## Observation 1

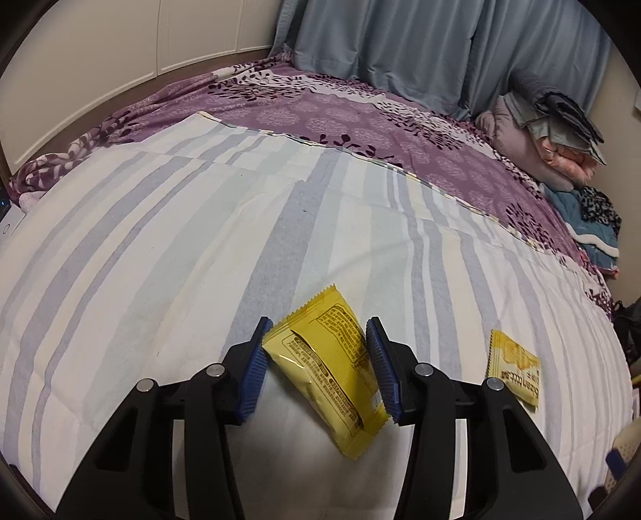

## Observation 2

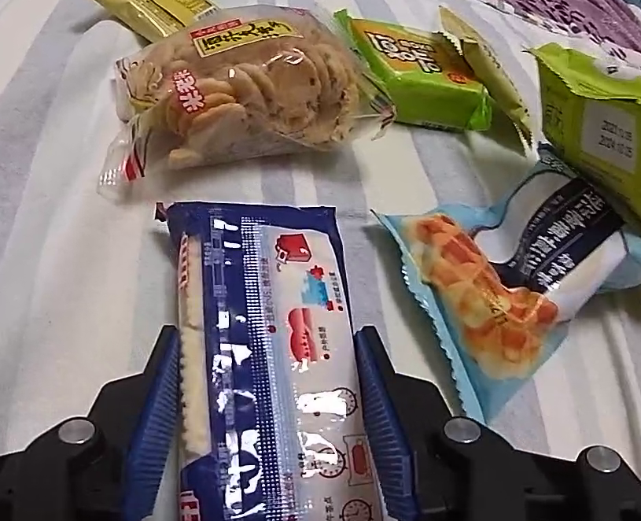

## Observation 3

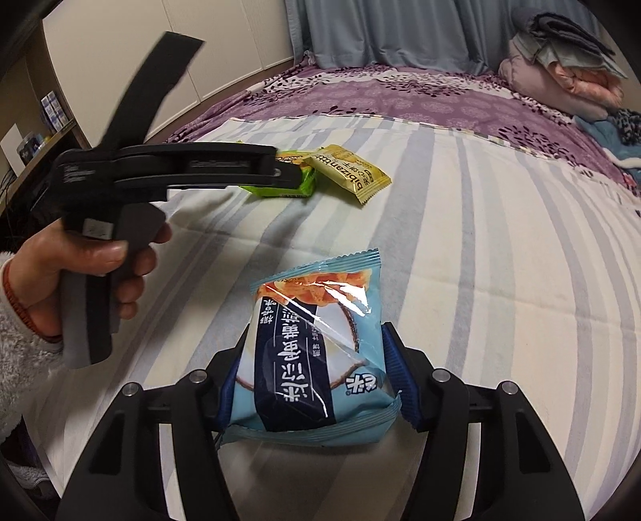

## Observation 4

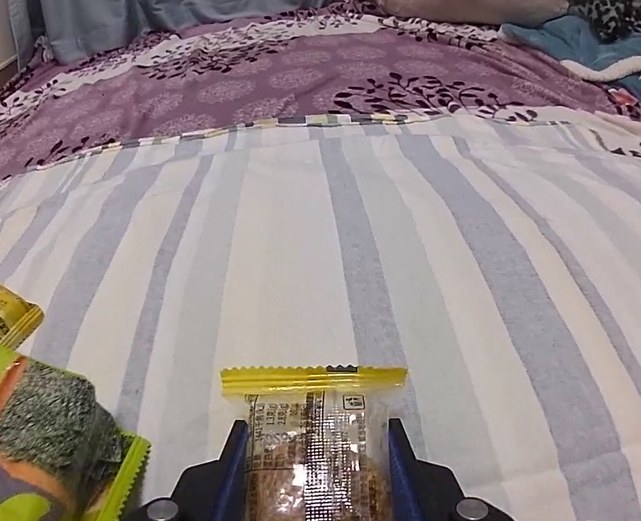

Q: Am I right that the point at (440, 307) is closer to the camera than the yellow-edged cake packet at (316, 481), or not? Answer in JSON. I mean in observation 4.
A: {"value": false}
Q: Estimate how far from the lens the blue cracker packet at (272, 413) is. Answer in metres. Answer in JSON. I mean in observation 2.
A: {"value_m": 0.106}
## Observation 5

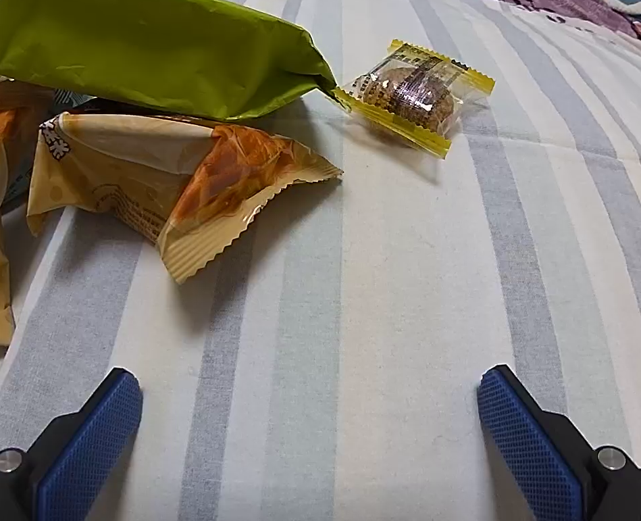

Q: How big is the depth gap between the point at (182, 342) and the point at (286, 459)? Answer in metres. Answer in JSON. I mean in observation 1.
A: {"value_m": 0.028}
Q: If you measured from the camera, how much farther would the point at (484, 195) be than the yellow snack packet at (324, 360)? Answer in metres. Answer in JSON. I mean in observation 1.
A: {"value_m": 0.398}
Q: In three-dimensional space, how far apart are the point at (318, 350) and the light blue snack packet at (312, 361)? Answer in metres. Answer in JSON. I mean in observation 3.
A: {"value_m": 0.005}
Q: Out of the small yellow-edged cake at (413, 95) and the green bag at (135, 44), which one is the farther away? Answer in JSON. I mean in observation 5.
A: {"value": "small yellow-edged cake"}
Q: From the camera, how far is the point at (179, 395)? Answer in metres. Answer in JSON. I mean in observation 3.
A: {"value_m": 0.061}
